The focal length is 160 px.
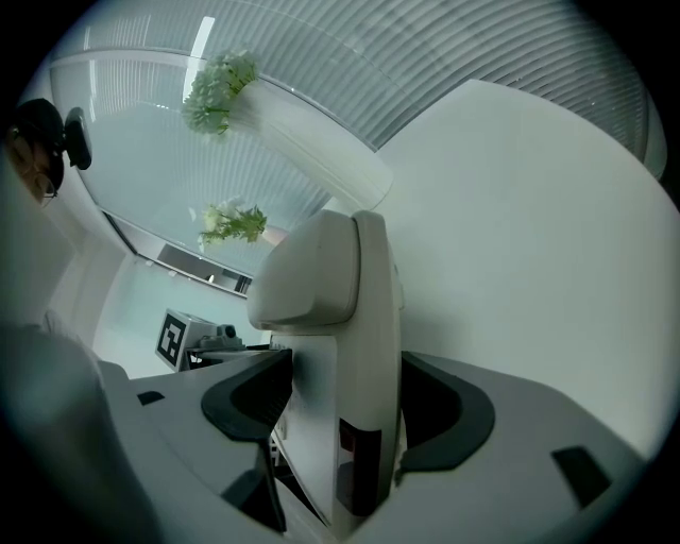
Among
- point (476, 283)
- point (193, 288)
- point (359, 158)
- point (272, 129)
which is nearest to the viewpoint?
point (476, 283)

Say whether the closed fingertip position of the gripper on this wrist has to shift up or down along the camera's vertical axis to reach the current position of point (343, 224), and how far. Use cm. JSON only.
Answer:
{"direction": "up", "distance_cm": 7.4}

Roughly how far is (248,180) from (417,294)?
1.903ft

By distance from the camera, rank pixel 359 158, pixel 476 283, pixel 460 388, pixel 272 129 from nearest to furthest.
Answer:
pixel 460 388 → pixel 476 283 → pixel 272 129 → pixel 359 158

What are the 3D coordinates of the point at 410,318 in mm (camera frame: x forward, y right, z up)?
(125, 58, -39)

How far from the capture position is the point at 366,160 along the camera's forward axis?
0.191 metres

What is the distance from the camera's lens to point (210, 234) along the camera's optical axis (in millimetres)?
358

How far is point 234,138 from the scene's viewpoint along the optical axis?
0.325 m

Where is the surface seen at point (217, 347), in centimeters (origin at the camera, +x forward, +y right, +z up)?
(15.5, -14.8, -9.2)

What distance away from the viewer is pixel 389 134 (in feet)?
0.988

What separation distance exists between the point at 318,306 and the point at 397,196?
0.194 m

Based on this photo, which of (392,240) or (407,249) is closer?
(407,249)

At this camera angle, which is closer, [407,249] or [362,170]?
[407,249]

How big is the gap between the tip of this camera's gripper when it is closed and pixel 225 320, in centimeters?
213.6

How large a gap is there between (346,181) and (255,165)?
1.280ft

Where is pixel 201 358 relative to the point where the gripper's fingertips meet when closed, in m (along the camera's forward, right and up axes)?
(0.026, -0.148, -0.044)

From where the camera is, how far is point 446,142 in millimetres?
145

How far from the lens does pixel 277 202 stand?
0.519 metres

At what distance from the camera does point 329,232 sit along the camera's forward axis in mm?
68

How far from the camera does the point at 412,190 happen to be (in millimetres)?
173

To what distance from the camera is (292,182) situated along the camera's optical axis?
451 mm

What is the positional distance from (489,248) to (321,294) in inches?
4.60

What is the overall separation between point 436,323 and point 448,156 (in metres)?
0.179

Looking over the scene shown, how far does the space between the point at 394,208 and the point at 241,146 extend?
18.69 inches

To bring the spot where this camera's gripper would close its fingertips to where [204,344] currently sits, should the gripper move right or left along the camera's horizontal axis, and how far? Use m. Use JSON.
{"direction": "left", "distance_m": 0.148}

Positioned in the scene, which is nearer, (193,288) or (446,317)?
(446,317)

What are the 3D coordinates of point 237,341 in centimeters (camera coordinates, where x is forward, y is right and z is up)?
(19.6, -14.7, -10.0)
